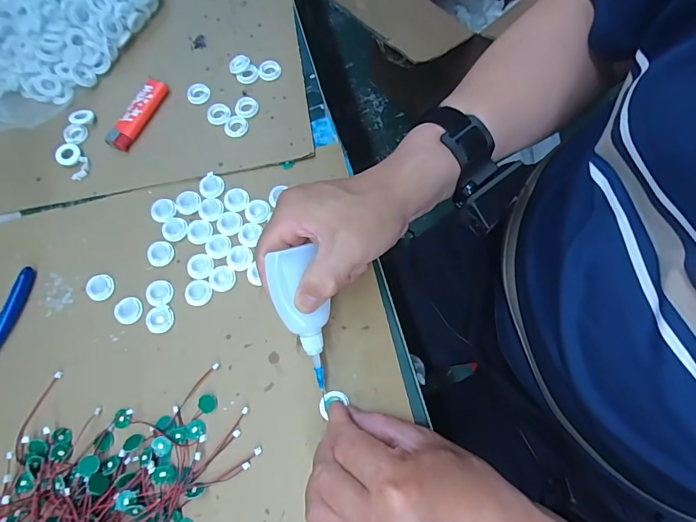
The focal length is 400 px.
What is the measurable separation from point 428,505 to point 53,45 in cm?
53.2

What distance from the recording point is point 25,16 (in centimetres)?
42.5

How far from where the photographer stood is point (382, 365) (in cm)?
32.5

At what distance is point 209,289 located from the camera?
0.35 meters

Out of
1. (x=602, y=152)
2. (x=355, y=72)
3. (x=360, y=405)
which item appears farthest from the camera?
(x=355, y=72)

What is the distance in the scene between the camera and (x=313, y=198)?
0.29 metres

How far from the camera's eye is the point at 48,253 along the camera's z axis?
37.0cm

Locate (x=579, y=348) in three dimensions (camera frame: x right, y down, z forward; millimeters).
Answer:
(170, 64, 290)

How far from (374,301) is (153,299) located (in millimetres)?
190

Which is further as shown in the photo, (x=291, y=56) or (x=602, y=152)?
(x=291, y=56)

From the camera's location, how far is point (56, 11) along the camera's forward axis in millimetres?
419

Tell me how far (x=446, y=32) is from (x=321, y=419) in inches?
42.27

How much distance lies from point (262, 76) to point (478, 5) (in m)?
0.96

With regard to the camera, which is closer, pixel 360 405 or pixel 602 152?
pixel 602 152

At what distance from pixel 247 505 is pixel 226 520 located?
18 mm

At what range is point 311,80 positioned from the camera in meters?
0.42

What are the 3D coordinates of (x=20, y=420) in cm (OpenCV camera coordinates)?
(-26.2, 12.7, 32.5)

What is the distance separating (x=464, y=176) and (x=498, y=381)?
0.25 meters

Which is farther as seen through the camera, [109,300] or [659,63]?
[109,300]

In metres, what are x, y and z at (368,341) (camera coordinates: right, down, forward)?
(0.017, 0.067, 0.332)

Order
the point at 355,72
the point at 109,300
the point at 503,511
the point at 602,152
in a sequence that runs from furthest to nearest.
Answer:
the point at 355,72
the point at 109,300
the point at 602,152
the point at 503,511

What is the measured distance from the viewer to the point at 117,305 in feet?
1.14

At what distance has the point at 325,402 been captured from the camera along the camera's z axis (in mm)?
313
